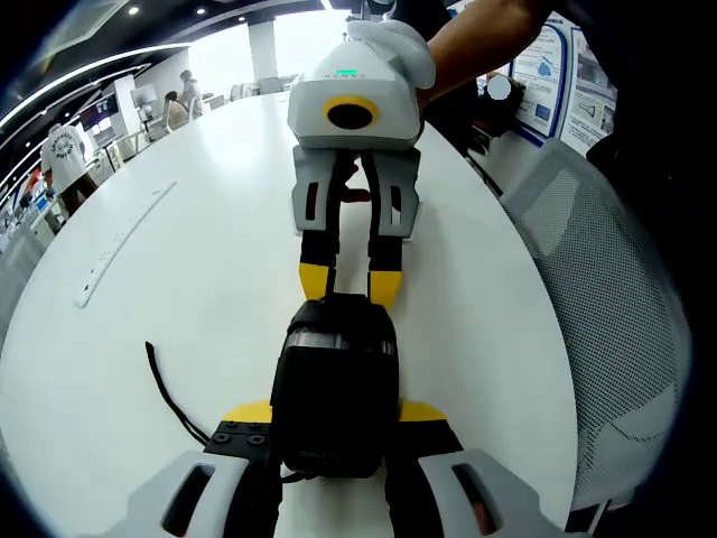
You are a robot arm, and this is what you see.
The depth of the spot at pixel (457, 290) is 0.200 m.
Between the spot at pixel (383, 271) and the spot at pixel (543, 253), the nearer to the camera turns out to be the spot at pixel (383, 271).
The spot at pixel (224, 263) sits 0.219 m from the camera.
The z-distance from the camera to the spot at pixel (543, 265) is 0.237 m.
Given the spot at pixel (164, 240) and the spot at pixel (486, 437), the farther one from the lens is the spot at pixel (164, 240).
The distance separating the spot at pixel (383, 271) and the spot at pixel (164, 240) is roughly 0.287 m.
